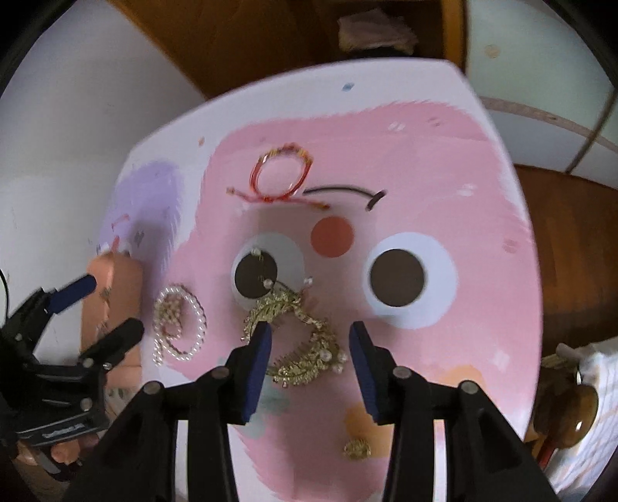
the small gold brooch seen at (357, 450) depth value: 12.7 centimetres
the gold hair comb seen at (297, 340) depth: 16.7 centimetres
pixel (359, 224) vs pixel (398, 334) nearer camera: pixel (398, 334)
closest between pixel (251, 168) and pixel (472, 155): pixel (472, 155)
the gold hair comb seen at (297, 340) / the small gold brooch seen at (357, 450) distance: 9.5 centimetres
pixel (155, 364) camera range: 20.7 centimetres
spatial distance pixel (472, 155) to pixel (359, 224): 12.9 centimetres
